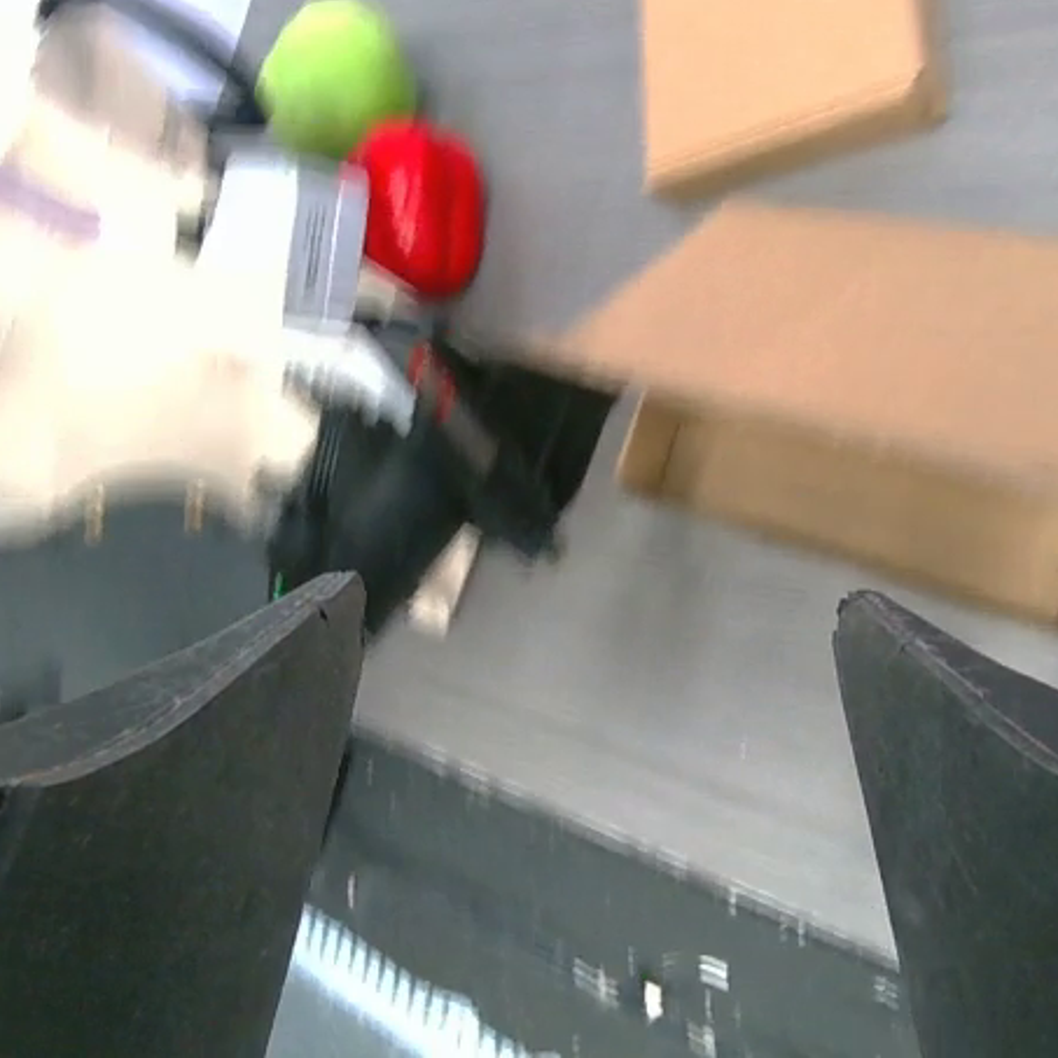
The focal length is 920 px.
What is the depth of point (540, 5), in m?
0.539
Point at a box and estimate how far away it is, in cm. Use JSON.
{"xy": [933, 405], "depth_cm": 27.5}
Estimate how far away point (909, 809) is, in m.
0.112
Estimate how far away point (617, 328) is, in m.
0.360
